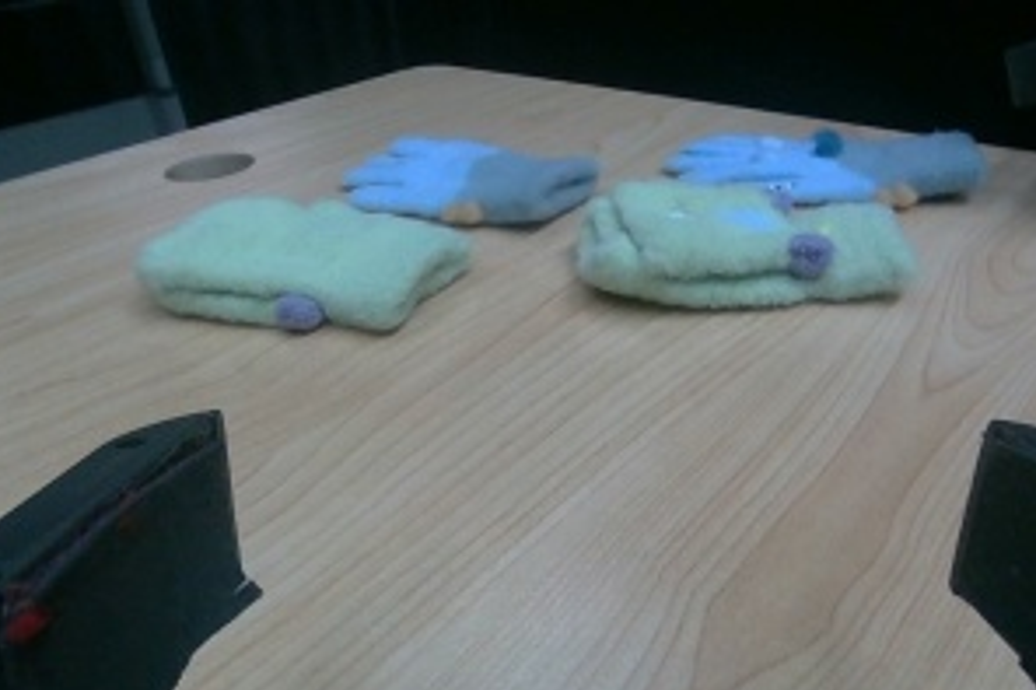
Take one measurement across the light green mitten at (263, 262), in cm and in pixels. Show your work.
Real size ≈ 11.5 cm
Endpoints: (141, 256), (460, 274)
Size in the image = √((460 - 141)² + (274 - 256)²) = 320 px
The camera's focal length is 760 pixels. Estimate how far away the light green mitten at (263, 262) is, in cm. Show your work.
Depth = focal length · real size / size in the image = 760 · 11.5 / 320 = 27.3 cm
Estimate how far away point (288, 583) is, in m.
0.173
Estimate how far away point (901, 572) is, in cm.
16.7
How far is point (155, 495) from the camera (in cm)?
7.5
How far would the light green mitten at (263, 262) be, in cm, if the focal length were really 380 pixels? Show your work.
Depth = focal length · real size / size in the image = 380 · 11.5 / 320 = 13.7 cm
